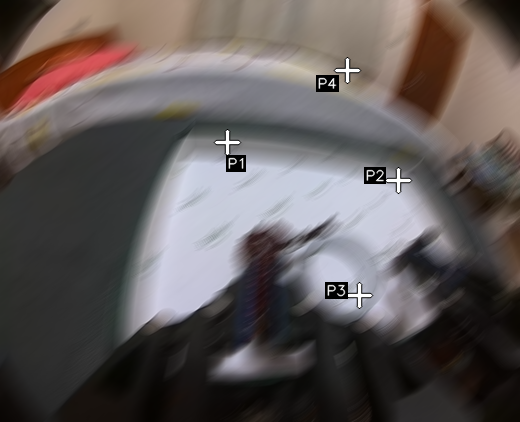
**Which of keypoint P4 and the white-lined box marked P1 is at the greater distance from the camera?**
Keypoint P4.

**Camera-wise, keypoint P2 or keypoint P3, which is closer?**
Keypoint P3.

